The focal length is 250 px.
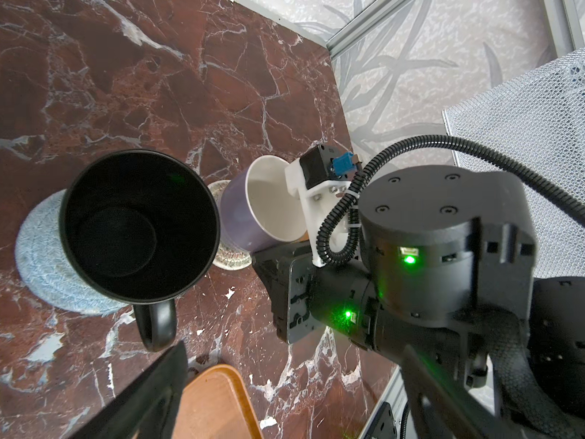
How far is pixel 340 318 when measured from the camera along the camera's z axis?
0.593 ft

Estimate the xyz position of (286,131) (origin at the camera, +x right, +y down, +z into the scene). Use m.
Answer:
(-0.011, -0.141, 0.423)

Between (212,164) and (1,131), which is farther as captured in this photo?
(212,164)

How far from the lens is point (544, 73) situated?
369 mm

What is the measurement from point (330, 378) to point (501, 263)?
0.38 meters

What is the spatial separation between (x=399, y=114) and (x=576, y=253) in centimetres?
40.0

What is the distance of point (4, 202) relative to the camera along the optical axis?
7.25 inches

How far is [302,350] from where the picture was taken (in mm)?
366

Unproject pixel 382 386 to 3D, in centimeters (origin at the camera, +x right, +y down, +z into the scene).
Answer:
(18.6, 31.9, 50.4)

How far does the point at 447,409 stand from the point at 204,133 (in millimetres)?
325

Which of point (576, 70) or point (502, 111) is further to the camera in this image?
point (502, 111)

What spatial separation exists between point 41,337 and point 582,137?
696mm

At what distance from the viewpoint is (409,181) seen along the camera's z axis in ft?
0.42

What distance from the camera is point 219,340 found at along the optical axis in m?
0.28

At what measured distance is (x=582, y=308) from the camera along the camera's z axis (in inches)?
4.72

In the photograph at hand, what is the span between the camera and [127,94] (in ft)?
0.84

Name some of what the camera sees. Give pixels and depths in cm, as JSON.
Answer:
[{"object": "black cup", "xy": [140, 224], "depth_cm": 23.1}, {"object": "cream-beige coaster", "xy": [226, 260], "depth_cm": 29.6}, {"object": "grey-blue coaster", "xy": [39, 262], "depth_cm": 18.8}, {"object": "lavender cup", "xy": [240, 212], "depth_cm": 23.9}]

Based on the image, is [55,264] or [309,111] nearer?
[55,264]
